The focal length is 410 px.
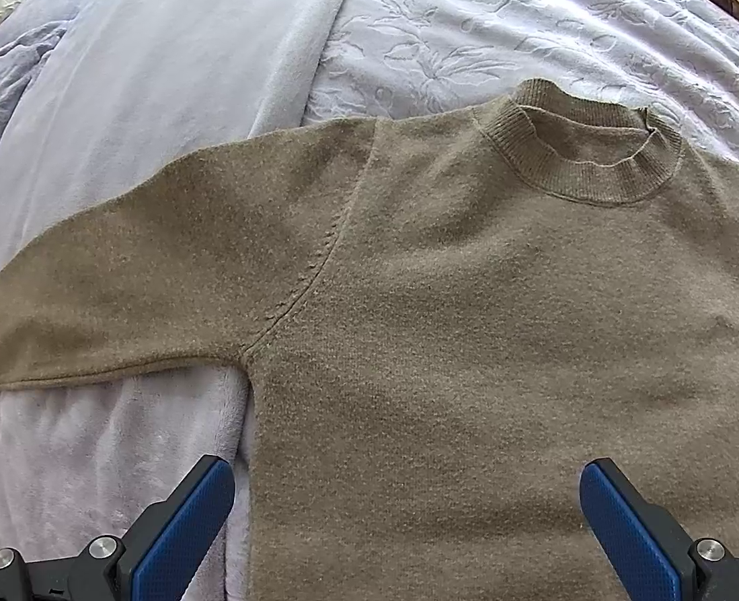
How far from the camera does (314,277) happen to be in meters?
0.233

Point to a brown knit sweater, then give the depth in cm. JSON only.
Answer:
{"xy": [469, 311], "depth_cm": 21.5}

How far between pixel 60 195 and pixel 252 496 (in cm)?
30.0

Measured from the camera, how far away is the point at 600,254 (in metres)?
0.216

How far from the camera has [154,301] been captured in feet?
0.775

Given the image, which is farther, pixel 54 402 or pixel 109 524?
pixel 54 402

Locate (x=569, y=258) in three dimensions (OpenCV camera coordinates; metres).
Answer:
(0.114, -0.026, 0.219)

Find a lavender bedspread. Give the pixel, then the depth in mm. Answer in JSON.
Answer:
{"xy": [469, 15], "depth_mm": 285}

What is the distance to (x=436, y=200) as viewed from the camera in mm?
239

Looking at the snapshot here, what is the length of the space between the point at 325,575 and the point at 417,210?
0.693ft

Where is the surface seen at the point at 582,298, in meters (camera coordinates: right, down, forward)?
(0.118, -0.003, 0.209)

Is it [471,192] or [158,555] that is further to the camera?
[471,192]

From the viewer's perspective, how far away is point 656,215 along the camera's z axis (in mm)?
217

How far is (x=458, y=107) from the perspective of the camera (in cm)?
26.2

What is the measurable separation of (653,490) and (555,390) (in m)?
0.082

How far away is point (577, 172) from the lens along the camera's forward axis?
233 mm

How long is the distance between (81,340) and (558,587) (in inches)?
12.92

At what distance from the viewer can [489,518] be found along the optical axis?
17.9 cm

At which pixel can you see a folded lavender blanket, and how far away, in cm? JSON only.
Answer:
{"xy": [186, 49], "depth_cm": 31.1}

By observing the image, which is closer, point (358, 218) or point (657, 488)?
point (657, 488)
